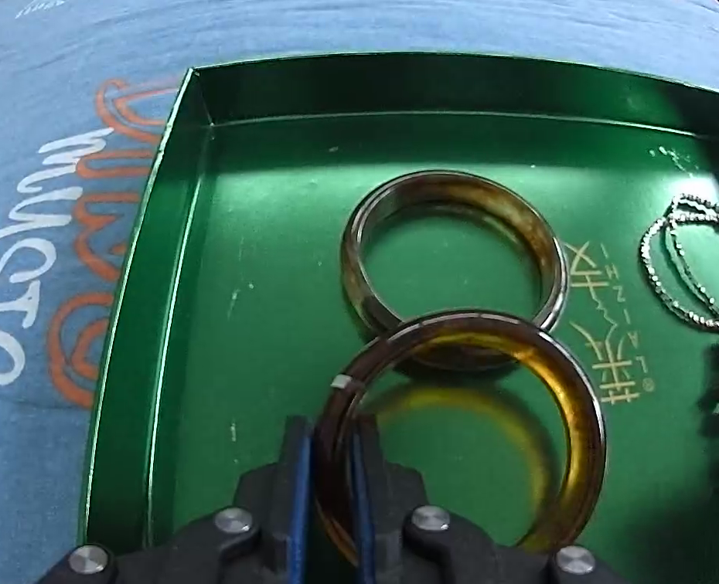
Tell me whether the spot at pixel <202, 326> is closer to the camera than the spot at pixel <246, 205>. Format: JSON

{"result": true}

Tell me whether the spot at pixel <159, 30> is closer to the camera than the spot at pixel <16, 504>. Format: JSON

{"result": false}

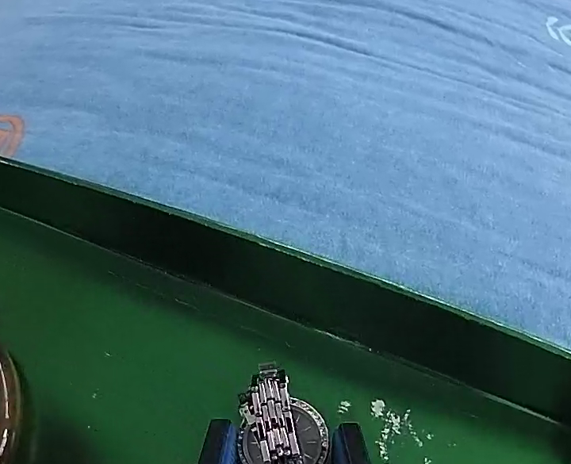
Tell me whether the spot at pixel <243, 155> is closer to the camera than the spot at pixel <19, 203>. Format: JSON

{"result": false}

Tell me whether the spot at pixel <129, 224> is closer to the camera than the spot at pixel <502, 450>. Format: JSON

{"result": false}

